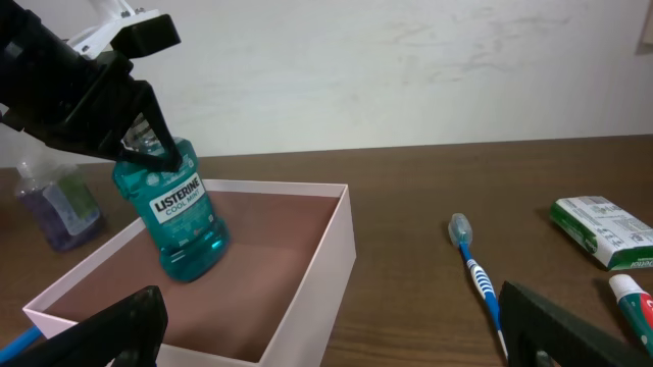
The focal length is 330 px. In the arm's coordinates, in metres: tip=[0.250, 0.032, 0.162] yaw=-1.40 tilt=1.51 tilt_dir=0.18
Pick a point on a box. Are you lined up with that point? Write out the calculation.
Box: pixel (608, 232)
Spot straight below the gripper: below the image
Offset right in the image: about 0.250 m
Offset up in the image: about 0.182 m
Image right, in the arm's axes = (cos(yaw), sin(yaw)) = (cos(-1.40), sin(-1.40)) = (0.170, -0.985)
Image up, in the arm's axes = (-sin(yaw), cos(yaw)) = (0.985, 0.170)
Move = offset right * image right + offset up * image up = 0.250 * (0.170, -0.985) + 0.182 * (0.985, 0.170) = (0.222, -0.215) m
New position = tip + move = (0.250, 0.032) + (0.222, -0.215) = (0.472, -0.183) m
Length of the move = sqrt(0.222^2 + (-0.215)^2) = 0.309 m
Lined up (within 0.02 m)? 0.309 >= 0.02, so no
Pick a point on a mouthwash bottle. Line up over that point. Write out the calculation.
Mouthwash bottle: pixel (166, 194)
Spot straight below the gripper: below the image
Offset right in the image: about -0.150 m
Offset up in the image: about 0.188 m
Image right, in the arm's axes = (cos(yaw), sin(yaw)) = (cos(-1.40), sin(-1.40)) = (0.170, -0.985)
Image up, in the arm's axes = (-sin(yaw), cos(yaw)) = (0.985, 0.170)
Move = offset right * image right + offset up * image up = -0.150 * (0.170, -0.985) + 0.188 * (0.985, 0.170) = (0.160, 0.180) m
New position = tip + move = (0.250, 0.032) + (0.160, 0.180) = (0.410, 0.212) m
Length of the move = sqrt(0.160^2 + 0.180^2) = 0.241 m
Lined up before moving (within 0.02 m)? 0.241 >= 0.02, so no
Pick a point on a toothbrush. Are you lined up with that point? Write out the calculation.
Toothbrush: pixel (459, 224)
Spot straight below the gripper: below the image
Offset right in the image: about 0.128 m
Offset up in the image: about 0.229 m
Image right, in the arm's axes = (cos(yaw), sin(yaw)) = (cos(-1.40), sin(-1.40)) = (0.170, -0.985)
Image up, in the arm's axes = (-sin(yaw), cos(yaw)) = (0.985, 0.170)
Move = offset right * image right + offset up * image up = 0.128 * (0.170, -0.985) + 0.229 * (0.985, 0.170) = (0.247, -0.087) m
New position = tip + move = (0.250, 0.032) + (0.247, -0.087) = (0.497, -0.055) m
Length of the move = sqrt(0.247^2 + (-0.087)^2) = 0.262 m
Lined up (within 0.02 m)? 0.262 >= 0.02, so no
